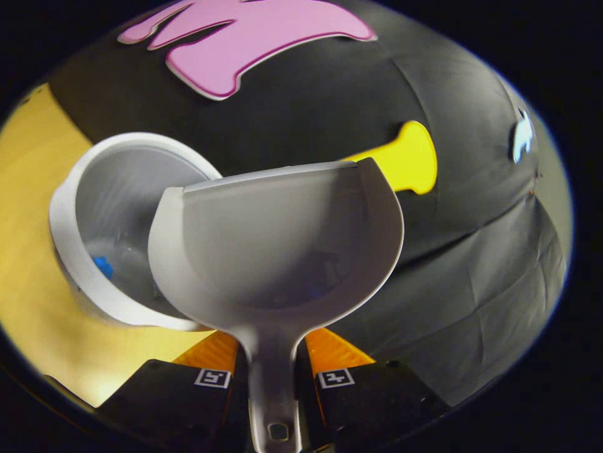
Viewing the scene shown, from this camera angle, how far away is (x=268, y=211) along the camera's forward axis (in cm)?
15.8

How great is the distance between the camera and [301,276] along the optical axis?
147 millimetres

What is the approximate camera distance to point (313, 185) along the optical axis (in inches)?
6.49

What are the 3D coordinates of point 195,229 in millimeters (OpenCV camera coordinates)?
(-88, 3, 151)

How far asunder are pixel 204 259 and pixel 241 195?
6.8 cm

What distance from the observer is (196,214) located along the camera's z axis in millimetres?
155

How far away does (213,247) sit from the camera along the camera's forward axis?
0.487 feet

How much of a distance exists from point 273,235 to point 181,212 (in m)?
0.09

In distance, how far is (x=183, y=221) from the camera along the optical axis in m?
0.15

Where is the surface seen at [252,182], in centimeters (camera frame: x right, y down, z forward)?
(-4.1, -4.2, 16.2)

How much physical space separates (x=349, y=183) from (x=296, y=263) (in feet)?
0.29

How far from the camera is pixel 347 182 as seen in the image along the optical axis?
168 mm

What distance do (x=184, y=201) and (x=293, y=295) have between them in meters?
0.13

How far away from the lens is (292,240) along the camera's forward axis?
15.3cm

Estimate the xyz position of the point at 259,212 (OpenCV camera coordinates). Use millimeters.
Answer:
(-33, -13, 158)

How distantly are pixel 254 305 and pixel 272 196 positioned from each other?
0.324 feet

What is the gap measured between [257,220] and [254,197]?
0.072 feet

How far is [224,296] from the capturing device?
138 mm
